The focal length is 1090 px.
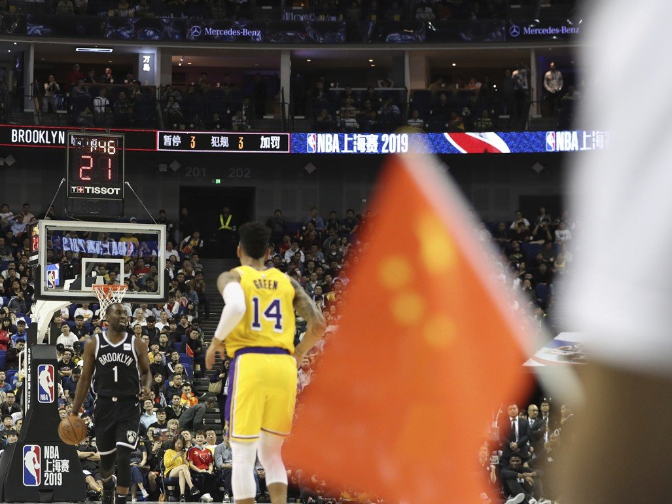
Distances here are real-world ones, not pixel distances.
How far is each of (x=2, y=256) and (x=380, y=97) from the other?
1305 cm

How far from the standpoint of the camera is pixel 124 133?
1290 inches

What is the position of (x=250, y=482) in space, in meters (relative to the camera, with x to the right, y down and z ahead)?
(-0.51, 1.39, 6.54)

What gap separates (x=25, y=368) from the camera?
1586 centimetres

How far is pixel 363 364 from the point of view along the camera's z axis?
233 centimetres

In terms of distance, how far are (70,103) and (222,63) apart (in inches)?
264

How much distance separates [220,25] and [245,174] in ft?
16.6

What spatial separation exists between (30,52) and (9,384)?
16.3 m

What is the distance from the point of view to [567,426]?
1611 mm

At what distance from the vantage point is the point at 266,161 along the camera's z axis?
36.8 metres

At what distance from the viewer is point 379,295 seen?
234 cm

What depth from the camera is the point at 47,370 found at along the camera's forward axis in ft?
46.0

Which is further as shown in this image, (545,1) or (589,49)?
(545,1)

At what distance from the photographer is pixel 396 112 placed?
112ft

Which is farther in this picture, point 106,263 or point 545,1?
point 545,1

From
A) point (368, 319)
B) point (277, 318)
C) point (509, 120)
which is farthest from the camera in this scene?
point (509, 120)

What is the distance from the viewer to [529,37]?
114ft

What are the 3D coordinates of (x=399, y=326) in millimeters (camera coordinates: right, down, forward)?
(132, 154, 2263)

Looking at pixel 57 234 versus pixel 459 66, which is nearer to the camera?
pixel 57 234

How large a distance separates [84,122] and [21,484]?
66.2ft

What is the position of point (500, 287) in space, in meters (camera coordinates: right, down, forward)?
(0.27, 0.06, 1.77)

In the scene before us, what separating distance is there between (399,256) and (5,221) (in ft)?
101

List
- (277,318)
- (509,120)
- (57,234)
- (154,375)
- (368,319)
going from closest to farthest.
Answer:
1. (368,319)
2. (277,318)
3. (154,375)
4. (57,234)
5. (509,120)
